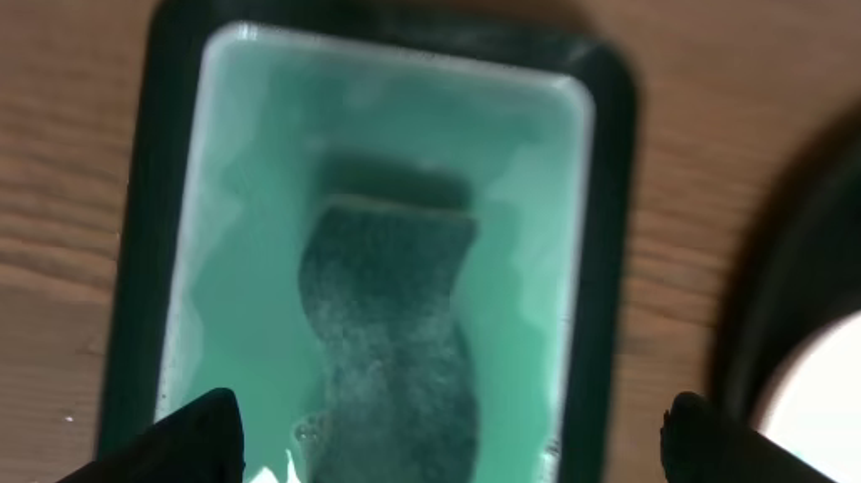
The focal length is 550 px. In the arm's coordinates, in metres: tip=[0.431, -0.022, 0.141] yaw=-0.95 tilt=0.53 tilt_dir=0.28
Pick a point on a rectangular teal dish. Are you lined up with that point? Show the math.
Rectangular teal dish: pixel (609, 263)
Spot straight below the gripper: (393, 328)
Gap right in the picture ≈ 0.100 m
Gap up in the picture ≈ 0.026 m
Picture right, in the arm's axes = (cos(yaw), sin(yaw)) = (cos(-0.95), sin(-0.95)) = (0.582, -0.813)
Picture up, in the arm's axes = (-sin(yaw), cos(yaw)) = (0.813, 0.582)
Move = gap right × picture right + gap up × picture up = 0.100 × (0.582, -0.813) + 0.026 × (0.813, 0.582) = (0.079, -0.066) m
Goal = tip + move = (0.431, -0.022) + (0.079, -0.066) = (0.510, -0.088) m
Length of the move = √(0.079² + (-0.066)²) = 0.103 m
Lined up (within 0.02 m)? 0.103 ≥ 0.02, so no
